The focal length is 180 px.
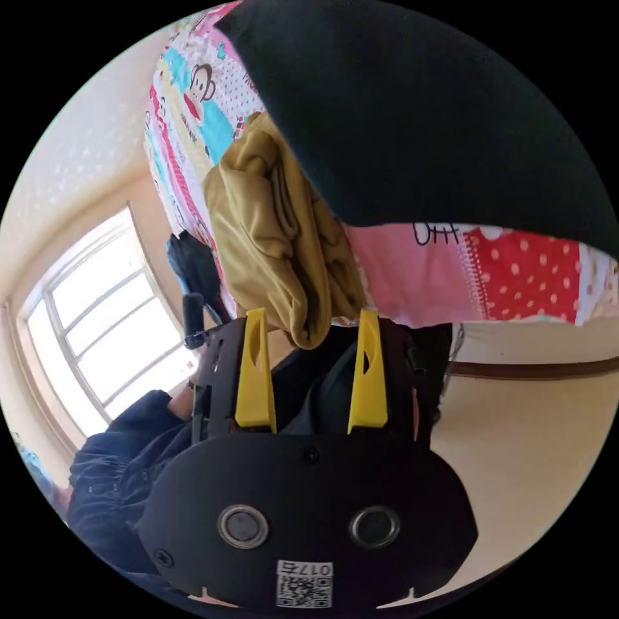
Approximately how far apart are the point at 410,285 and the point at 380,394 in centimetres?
12.8

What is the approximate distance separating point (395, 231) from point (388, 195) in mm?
78

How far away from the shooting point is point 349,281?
0.18 m

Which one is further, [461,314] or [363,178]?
[461,314]

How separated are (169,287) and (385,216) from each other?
1649 mm

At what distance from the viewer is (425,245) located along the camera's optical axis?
0.12m

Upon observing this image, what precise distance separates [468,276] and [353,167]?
0.13 m

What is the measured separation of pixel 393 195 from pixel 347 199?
0.88 inches

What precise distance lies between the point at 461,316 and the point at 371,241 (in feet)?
0.39

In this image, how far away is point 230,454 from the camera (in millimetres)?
43

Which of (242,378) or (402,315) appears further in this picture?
(402,315)

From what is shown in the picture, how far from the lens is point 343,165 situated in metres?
0.06

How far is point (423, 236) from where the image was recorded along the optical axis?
120mm

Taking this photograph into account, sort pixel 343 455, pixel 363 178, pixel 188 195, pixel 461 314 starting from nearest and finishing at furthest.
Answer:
1. pixel 343 455
2. pixel 363 178
3. pixel 461 314
4. pixel 188 195

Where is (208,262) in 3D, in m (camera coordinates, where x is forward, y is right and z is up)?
(0.583, -0.367, 0.196)

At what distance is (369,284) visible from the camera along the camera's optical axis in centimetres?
18.7

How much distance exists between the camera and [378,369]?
0.08 m

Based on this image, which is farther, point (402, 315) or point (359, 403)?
point (402, 315)

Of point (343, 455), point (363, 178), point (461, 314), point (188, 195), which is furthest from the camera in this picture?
point (188, 195)

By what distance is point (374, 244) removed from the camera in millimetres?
154

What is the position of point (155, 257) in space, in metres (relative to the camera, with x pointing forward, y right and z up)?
(1.084, -1.221, 0.468)

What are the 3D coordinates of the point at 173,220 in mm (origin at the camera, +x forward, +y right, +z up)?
(764, -765, 543)

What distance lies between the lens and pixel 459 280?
119 mm
